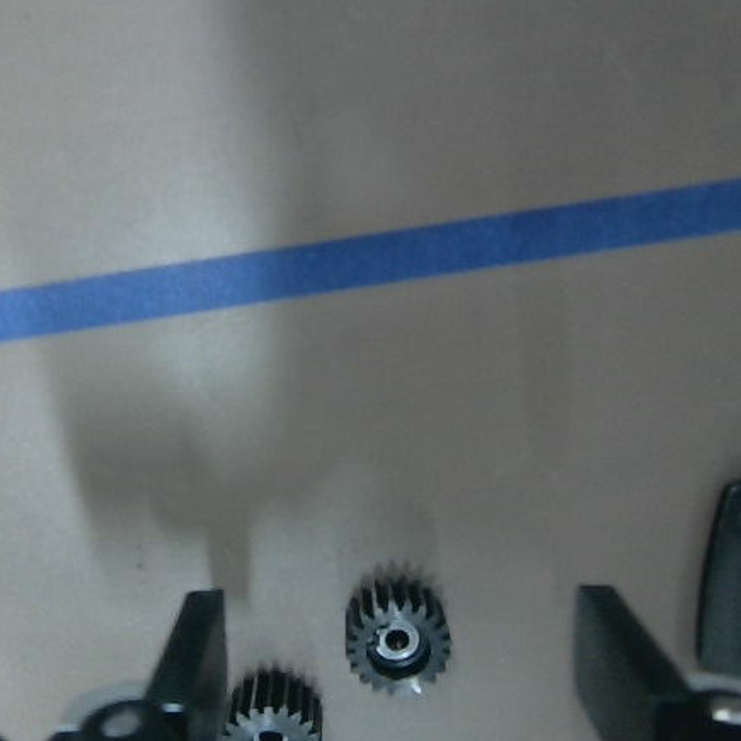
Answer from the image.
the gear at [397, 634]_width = 2.1 centimetres.
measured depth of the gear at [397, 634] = 16.5 centimetres.
